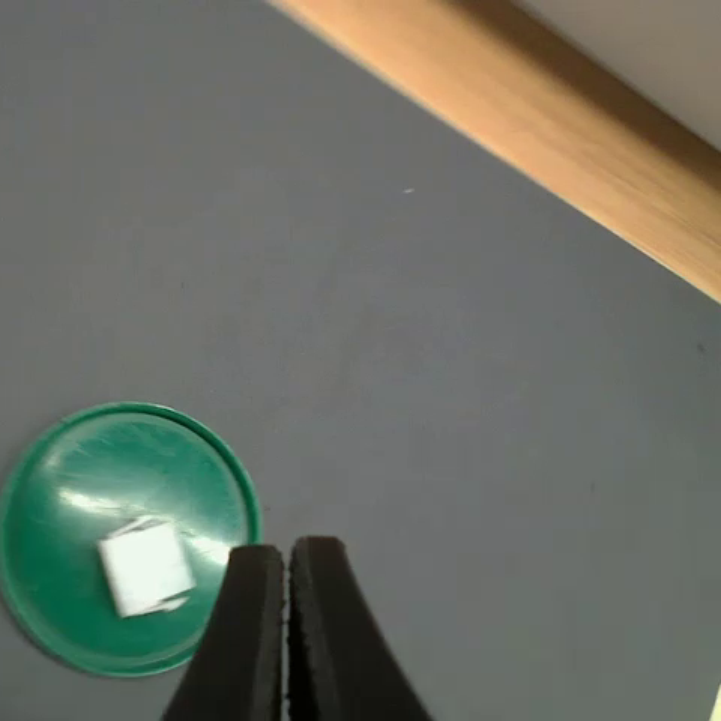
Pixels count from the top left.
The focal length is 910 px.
1. Tell me how wide the white terminal is.
2.6 centimetres
2. How far away from the viewer does the white terminal sit?
29.4 centimetres
3. i need the depth for the green lid
28.9 centimetres
